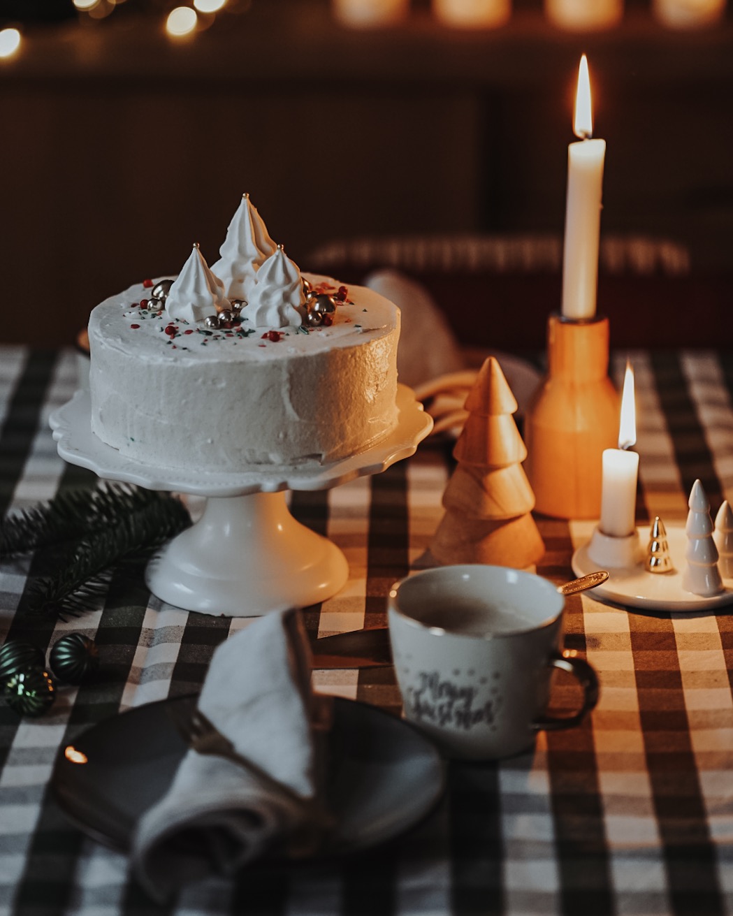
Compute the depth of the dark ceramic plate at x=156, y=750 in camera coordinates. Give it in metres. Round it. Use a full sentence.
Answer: The photo places the dark ceramic plate at x=156, y=750 at a depth of 0.88 metres.
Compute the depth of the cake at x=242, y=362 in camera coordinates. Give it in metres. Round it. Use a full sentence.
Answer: The photo places the cake at x=242, y=362 at a depth of 0.98 metres.
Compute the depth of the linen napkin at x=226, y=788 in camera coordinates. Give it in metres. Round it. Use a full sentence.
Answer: The photo places the linen napkin at x=226, y=788 at a depth of 0.81 metres.
